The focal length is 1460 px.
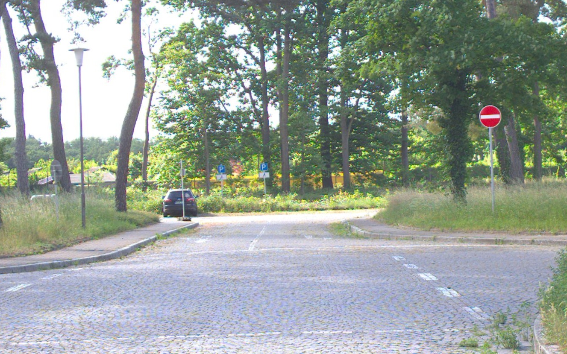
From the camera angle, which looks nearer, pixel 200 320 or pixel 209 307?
pixel 200 320

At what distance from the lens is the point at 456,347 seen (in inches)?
517

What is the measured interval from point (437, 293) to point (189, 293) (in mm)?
3374

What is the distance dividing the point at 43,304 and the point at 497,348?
7.84 meters

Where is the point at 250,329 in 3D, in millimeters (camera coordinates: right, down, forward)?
(-333, 1534, 14813)

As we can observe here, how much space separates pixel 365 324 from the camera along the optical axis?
15.1 meters

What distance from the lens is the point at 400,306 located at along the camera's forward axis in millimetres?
17122

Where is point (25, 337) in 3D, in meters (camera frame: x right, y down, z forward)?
(-2.63, 1.63, 14.97)

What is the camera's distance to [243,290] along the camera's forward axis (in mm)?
20203

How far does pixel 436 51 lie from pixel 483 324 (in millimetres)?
31630

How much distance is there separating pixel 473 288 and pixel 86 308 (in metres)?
5.20

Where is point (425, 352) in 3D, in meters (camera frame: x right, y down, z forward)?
(1.24, 1.52, 12.73)

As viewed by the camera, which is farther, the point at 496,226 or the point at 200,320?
the point at 496,226

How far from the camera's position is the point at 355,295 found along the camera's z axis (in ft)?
61.7

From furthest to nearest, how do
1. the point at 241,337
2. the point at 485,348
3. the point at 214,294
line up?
1. the point at 214,294
2. the point at 241,337
3. the point at 485,348

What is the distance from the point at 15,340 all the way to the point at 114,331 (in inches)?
44.8

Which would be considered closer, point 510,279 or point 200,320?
point 200,320

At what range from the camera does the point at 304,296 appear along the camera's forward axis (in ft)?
61.1

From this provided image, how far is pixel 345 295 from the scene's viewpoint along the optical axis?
18811mm

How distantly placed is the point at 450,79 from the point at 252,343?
31.2m

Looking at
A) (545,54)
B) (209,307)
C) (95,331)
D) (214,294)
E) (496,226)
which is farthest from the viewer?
(545,54)

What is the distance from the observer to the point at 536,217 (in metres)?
37.5

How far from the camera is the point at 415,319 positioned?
15553mm
